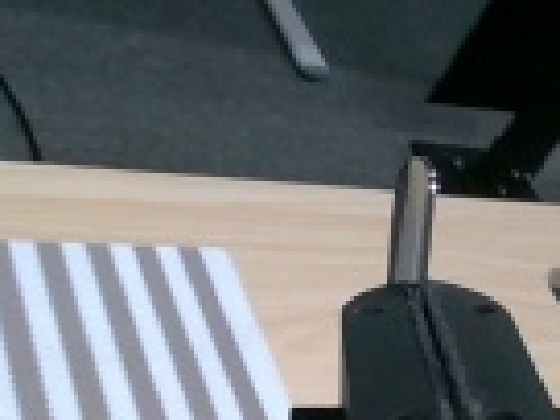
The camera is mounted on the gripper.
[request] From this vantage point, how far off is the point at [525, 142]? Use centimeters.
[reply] 181.4
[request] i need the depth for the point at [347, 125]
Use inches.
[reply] 75.0
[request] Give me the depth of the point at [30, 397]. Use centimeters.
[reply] 33.9
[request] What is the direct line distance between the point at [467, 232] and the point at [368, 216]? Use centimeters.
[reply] 7.4
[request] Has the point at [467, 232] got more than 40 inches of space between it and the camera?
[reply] no
